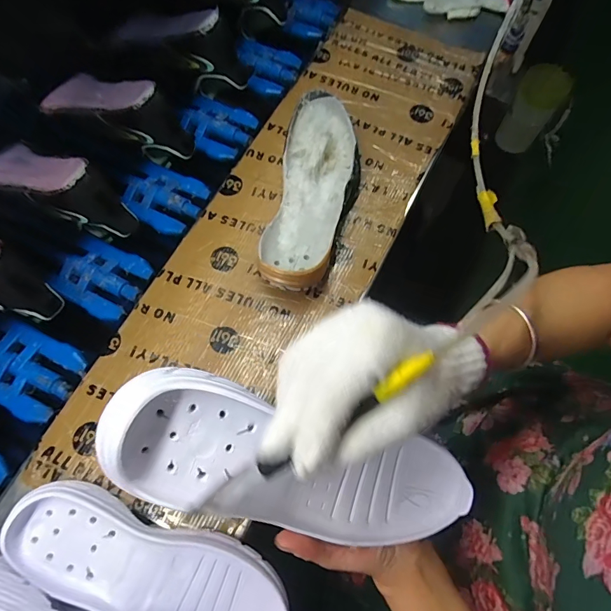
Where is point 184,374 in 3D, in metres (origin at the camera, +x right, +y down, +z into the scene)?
(-0.078, 0.044, 0.262)

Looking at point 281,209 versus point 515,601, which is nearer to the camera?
point 515,601

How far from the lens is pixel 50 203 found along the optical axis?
490mm

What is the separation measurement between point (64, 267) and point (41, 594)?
0.37 metres

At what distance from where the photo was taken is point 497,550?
0.35 meters

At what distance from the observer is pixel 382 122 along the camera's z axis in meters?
0.57

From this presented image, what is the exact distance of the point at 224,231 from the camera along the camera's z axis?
0.52m

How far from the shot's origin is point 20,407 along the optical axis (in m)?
0.48

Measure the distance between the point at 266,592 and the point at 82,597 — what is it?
161mm

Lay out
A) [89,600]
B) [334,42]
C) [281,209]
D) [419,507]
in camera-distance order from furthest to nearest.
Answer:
1. [334,42]
2. [281,209]
3. [89,600]
4. [419,507]

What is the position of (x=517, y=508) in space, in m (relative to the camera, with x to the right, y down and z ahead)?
(0.190, 0.182, 0.358)

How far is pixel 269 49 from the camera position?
0.68 meters

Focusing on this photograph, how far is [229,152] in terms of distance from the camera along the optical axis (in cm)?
61.0

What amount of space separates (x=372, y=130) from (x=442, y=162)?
357 mm

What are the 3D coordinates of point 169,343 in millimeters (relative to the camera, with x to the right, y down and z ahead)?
(-154, 43, 465)

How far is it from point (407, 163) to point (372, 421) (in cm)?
42.6

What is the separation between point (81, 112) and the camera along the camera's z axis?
21.78 inches

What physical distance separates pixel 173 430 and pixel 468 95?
597 mm

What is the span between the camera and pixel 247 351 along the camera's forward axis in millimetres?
460

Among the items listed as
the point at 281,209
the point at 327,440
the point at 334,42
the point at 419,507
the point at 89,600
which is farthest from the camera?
the point at 334,42

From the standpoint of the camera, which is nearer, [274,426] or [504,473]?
[274,426]

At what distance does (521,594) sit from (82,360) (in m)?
0.52

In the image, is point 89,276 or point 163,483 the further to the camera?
point 89,276
